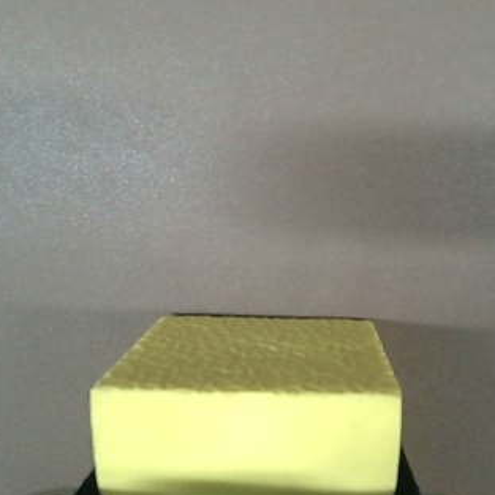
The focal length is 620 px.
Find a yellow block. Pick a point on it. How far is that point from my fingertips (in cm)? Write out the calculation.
Where the fingertips would meet: pixel (259, 477), depth ~ 16.4 cm
Yellow block: pixel (249, 432), depth ~ 12.0 cm
Ahead = object depth - fingertip depth = 12.0 - 16.4 = -4.4 cm
Right of the fingertips ~ 0.1 cm
Down from the fingertips ~ -2.6 cm
Total distance = sqrt(ahead**2 + right**2 + down**2) = sqrt((-4.4)**2 + 0.1**2 + (-2.6)**2) = 5.1 cm
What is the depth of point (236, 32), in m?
0.167
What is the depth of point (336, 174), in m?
0.170
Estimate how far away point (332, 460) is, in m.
0.121
